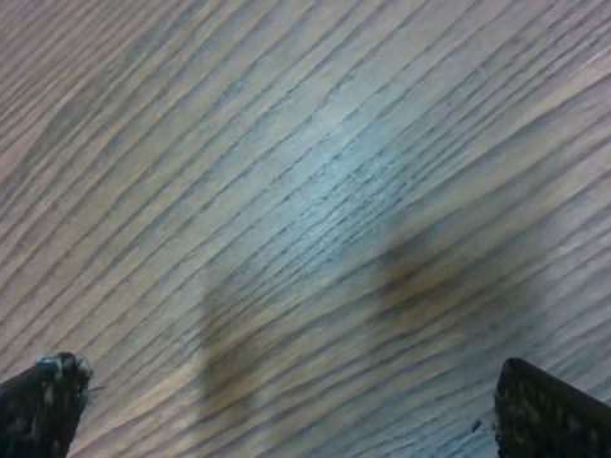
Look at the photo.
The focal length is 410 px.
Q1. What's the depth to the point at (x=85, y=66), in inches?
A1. 6.8

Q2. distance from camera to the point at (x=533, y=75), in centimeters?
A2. 14.0

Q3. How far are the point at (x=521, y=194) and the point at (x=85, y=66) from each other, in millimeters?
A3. 179

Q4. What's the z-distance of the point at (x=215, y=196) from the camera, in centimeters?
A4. 16.0

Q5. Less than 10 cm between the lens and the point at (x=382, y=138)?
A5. no

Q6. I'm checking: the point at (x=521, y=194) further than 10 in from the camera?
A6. no

